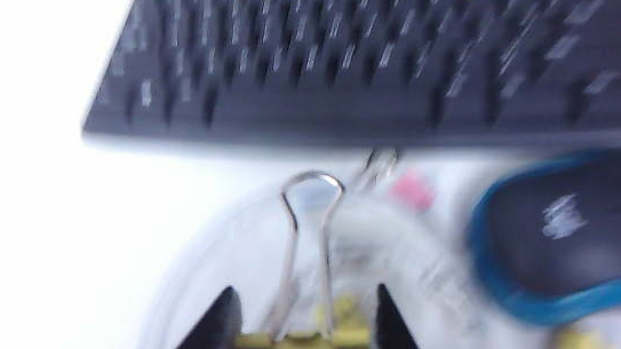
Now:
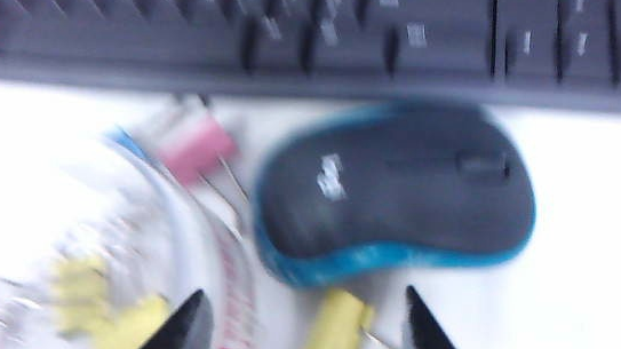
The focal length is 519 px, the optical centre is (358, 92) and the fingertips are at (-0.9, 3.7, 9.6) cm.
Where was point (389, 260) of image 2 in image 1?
out of view
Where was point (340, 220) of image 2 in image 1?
[586, 258]
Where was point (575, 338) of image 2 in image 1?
out of view
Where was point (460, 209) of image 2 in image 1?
out of view
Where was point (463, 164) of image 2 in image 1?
out of view
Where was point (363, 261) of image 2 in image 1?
[612, 298]
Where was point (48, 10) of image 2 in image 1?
[241, 85]
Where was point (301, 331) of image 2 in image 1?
out of view
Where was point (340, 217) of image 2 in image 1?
[585, 256]
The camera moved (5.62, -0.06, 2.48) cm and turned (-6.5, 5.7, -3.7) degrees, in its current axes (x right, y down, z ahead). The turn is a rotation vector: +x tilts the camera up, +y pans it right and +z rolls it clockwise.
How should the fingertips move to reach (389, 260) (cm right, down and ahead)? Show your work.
In image 1: out of view, so can't triangulate
Depth by eye ≈ 15.5 cm
Right of the camera = (x - centre x) × depth / focal length = (389 - 358) × 15.5 / 519 = 0.9 cm
Down from the camera = (y - centre y) × depth / focal length = (260 - 92) × 15.5 / 519 = 5.0 cm
From the fingertips = (right, down, depth) - fingertips = (0.9, 5.0, 15.5) - (-0.9, 3.7, 9.6) = (1.8, 1.3, 5.9) cm
Is that point where the fingertips would close? no
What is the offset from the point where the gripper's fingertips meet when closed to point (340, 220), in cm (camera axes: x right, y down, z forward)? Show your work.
In image 1: (586, 258)
Lens distortion: small
Without the rotation = (586, 258) rotated by (6.5, -5.7, 3.7) degrees = (513, 202)
Parallax in x = 513 - 340 = 173 px
Pixels from centre = 513 - 358 = 155 px
Depth = (focal length × move right - pixels from centre × move ahead) / parallax = (519 × 5.62 - 155 × 2.48) / 173 = (2916.78 - 384.4) / 173 = 2532.38 / 173 = 14.6 cm
Right of the camera = (x - centre x) × depth / focal length = (340 - 358) × 14.6 / 519 = -0.5 cm
Down from the camera = (y - centre y) × depth / focal length = (220 - 92) × 14.6 / 519 = 3.6 cm
From the fingertips = (right, down, depth) - fingertips = (-0.5, 3.6, 14.6) - (-0.9, 3.7, 9.6) = (0.4, -0.1, 5.0) cm
Is that point where the fingertips would close? no
